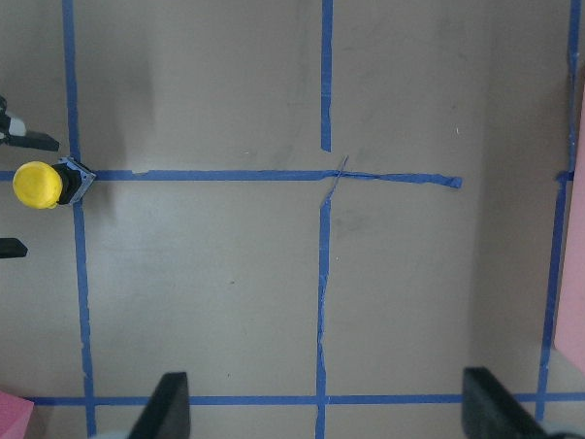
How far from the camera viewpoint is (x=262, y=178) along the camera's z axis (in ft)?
1.447

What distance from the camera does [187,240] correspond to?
448 millimetres

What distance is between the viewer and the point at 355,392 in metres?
0.478

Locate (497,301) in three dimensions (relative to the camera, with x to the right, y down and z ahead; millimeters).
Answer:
(211, 85, 466)

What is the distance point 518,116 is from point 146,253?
1.275 feet

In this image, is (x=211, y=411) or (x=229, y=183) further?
(x=211, y=411)

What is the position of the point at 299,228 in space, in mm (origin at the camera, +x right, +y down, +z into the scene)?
(7, 9, 449)

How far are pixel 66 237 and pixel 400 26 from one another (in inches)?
15.04

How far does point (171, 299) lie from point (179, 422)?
1.101 ft

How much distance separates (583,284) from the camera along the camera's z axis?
16.49 inches

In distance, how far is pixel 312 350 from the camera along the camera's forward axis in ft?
1.539

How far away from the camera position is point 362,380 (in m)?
0.476

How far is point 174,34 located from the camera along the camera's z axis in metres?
0.419

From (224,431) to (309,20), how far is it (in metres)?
0.426

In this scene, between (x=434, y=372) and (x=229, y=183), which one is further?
(x=434, y=372)

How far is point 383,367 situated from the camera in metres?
0.474

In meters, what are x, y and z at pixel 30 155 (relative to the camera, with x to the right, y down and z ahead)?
(-0.253, -0.061, 0.432)

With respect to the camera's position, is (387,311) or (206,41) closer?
(206,41)

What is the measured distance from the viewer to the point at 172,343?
464mm

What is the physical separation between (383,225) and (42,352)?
0.373 meters

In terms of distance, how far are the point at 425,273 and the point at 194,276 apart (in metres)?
0.234
